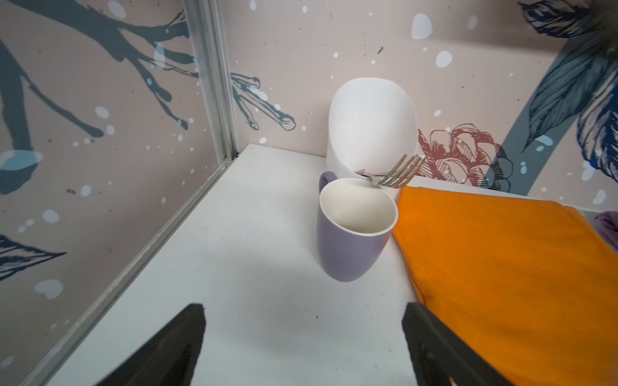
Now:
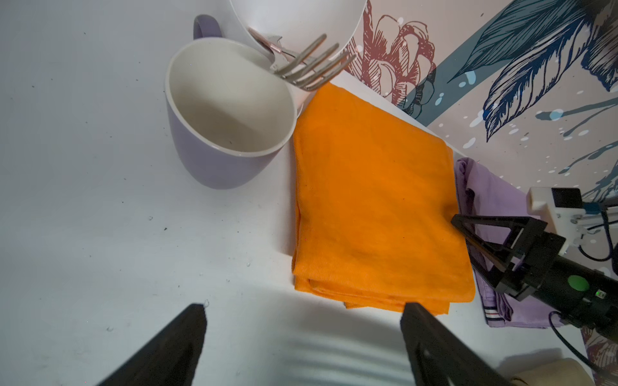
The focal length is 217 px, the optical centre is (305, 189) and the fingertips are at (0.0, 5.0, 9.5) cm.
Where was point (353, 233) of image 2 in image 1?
[489, 309]
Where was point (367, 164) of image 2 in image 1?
[473, 240]
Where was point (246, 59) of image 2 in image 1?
[354, 185]
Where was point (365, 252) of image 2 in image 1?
[515, 329]
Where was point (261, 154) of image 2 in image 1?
[380, 233]
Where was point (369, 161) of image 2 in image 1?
[474, 237]
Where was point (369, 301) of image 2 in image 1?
out of view
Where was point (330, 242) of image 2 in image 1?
[465, 316]
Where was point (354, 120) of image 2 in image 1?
[441, 206]
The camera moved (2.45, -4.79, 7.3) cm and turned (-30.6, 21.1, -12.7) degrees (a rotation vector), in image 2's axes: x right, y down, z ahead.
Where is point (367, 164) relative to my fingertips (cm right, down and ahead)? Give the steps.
Same point in image 1: (473, 240)
Lens distortion: small, but non-square pixels can throw off triangulation
Estimated depth ≈ 29.5 cm
Right of the camera ≈ 8.4 cm
Down from the camera ≈ -3.1 cm
Offset = (right, down, depth) − fingertips = (8.4, -3.1, 29.5) − (0.0, 5.0, 9.5) = (8.4, -8.1, 20.0) cm
Between the fingers? no
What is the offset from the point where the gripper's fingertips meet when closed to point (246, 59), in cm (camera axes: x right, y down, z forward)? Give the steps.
Same point in image 1: (354, 185)
Lens distortion: small
Corrected for the turn = (354, 185) rotated by (30.6, -21.1, 12.7) degrees = (287, 60)
Parallax in x = 287 − 246 = 41 px
Pixels from centre = 287 − 305 = -18 px
Depth = (focal length × move right − pixels from centre × move ahead) / parallax = (217 × 2.45 − (-18) × 7.3) / 41 = (531.65 − (-131.4)) / 41 = 663.05 / 41 = 16.2 cm
Right of the camera ≈ -4.5 cm
Down from the camera ≈ -9.1 cm
Offset = (right, down, depth) − fingertips = (-4.5, -9.1, 16.2) − (0.0, 5.0, 9.5) = (-4.5, -14.1, 6.7) cm
Between the fingers? no
